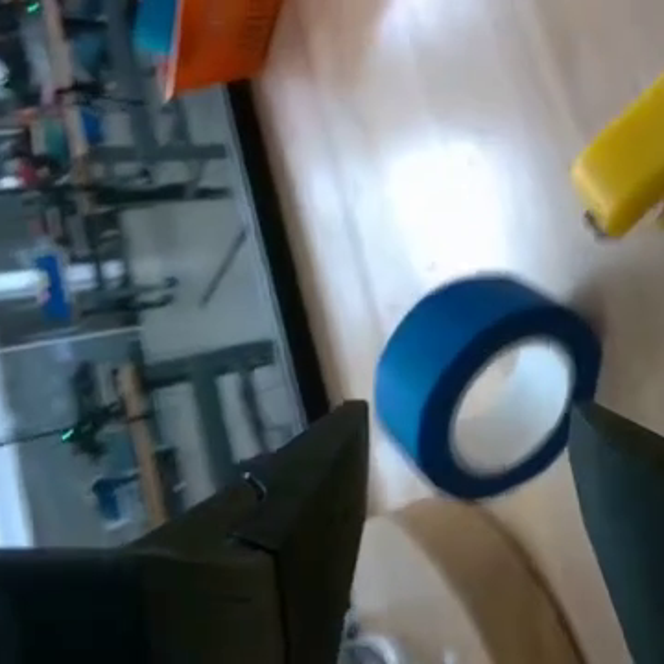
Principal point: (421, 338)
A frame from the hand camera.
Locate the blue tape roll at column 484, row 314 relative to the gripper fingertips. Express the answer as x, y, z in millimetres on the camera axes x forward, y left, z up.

(39, -6, 25)

